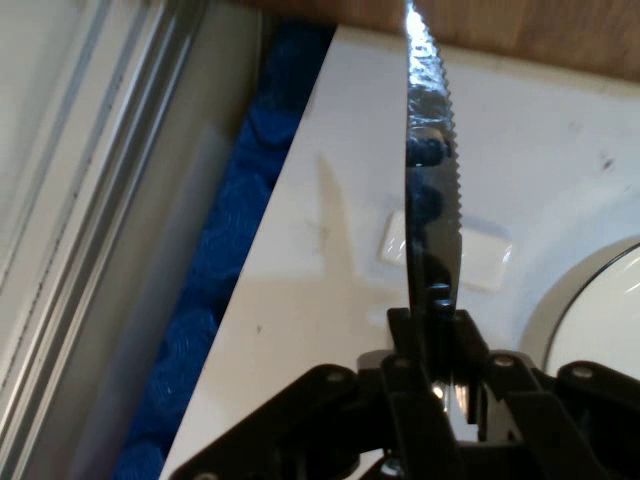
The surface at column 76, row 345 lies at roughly 48.4 cm from the camera.
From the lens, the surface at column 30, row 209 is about 45.0 cm away.
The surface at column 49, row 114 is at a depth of 44.9 cm.
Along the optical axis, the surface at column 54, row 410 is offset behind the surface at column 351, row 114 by 9.5 cm.
